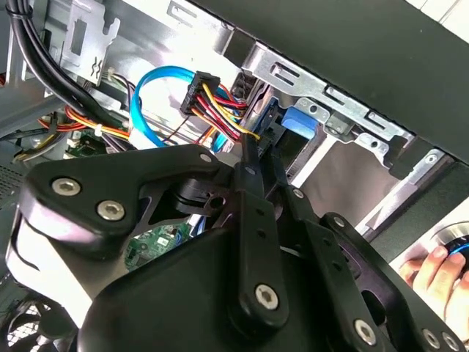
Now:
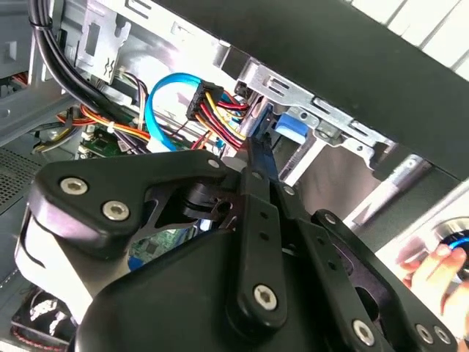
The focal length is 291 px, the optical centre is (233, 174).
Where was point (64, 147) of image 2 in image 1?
[48, 156]
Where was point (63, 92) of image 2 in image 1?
[46, 94]
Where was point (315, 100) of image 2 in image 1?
[328, 90]
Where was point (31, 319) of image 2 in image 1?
[8, 345]
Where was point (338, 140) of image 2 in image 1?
[350, 136]
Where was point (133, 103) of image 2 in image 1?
[122, 108]
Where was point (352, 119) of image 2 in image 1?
[368, 110]
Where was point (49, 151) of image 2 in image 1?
[31, 160]
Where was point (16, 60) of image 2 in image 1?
out of view
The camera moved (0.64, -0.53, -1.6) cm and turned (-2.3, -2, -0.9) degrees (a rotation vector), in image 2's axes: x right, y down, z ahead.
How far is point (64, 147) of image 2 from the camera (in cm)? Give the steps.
In image 1: (48, 156)
Lens distortion: small
Without the rotation = (48, 156) rotated by (2.3, 2, 0.9) degrees = (62, 142)
Disparity in y = 142 - 147 = -5 px, too small to triangulate
Estimated depth ~ 36.7 cm
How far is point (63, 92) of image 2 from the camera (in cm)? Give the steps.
In image 1: (46, 94)
Lens distortion: small
Without the rotation = (46, 94) rotated by (2.3, 2, 0.9) degrees = (59, 80)
Disparity in y = 80 - 92 = -12 px
Pixels from centre = 80 - 174 = -94 px
Depth = (focal length * move down - pixels from centre * move ahead) / disparity = (291 * (-0.53) - (-94) * (-1.6)) / (-12) = (-154.23 - 150.4) / (-12) = -304.63 / (-12) = 25.4 cm
